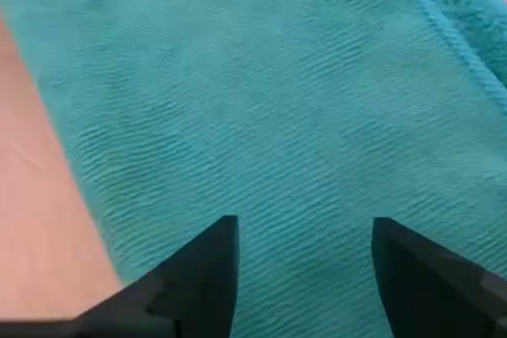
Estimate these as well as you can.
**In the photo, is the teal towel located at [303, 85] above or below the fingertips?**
above

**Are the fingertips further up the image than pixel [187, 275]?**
yes

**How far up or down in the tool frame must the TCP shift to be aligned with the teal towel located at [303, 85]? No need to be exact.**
0.03 m up

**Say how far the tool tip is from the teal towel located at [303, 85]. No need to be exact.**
0.05 m

